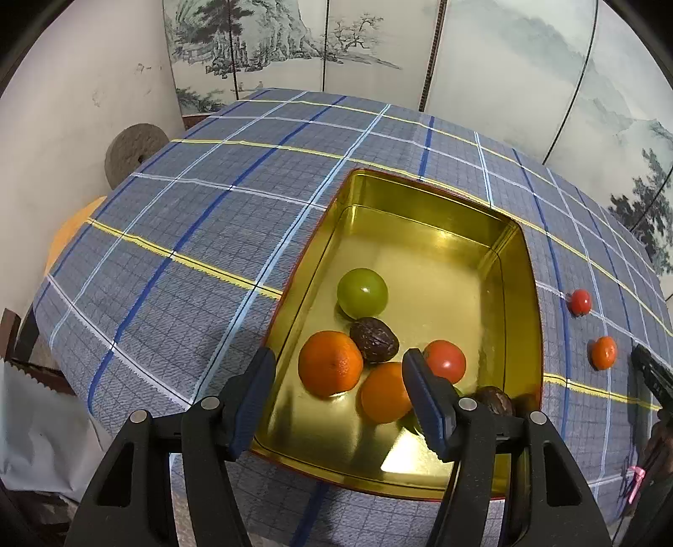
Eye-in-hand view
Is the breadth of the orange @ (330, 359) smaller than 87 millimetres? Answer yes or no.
yes
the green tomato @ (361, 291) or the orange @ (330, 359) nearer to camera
the orange
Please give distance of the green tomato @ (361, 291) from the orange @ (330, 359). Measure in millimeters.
51 millimetres
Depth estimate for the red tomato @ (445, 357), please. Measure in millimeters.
152 millimetres
